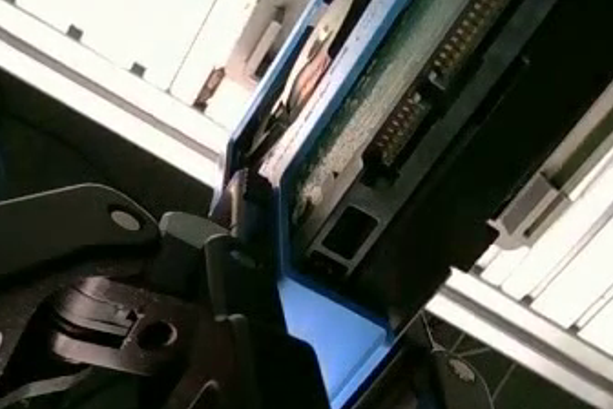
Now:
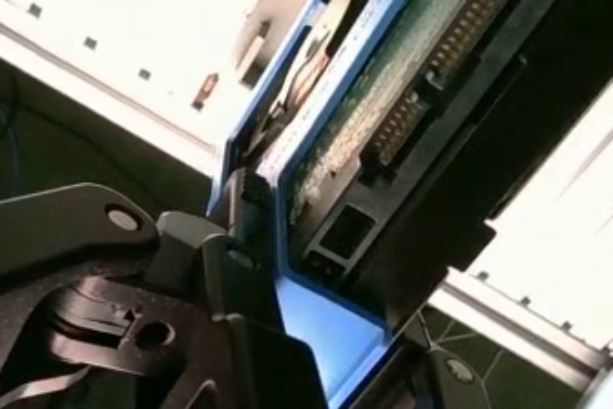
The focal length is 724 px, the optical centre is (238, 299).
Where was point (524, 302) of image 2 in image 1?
[572, 329]
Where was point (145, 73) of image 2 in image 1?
[138, 68]
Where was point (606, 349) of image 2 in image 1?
out of view
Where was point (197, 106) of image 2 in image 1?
[200, 106]
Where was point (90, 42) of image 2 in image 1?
[74, 32]
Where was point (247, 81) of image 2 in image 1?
[255, 78]
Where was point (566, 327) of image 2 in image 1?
out of view
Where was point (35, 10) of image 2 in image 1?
out of view
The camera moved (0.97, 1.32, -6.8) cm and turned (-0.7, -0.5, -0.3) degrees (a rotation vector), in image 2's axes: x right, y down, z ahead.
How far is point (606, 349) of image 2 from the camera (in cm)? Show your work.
Same point in image 1: out of view, so can't triangulate
Depth: about 55.1 cm
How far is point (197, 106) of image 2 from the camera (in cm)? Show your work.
Same point in image 1: (200, 106)
Lens distortion: small
Corrected for the turn = (200, 106) rotated by (0.7, 0.5, 0.3) degrees = (207, 96)
Disparity in x = 207 - 197 = 10 px
Pixels from centre = 207 - 238 = -31 px
Depth = (focal length * move right - pixels from centre * move ahead) / disparity = (724 * 0.97 - (-31) * (-6.8)) / 10 = (702.28 - 210.8) / 10 = 491.48 / 10 = 49.1 cm
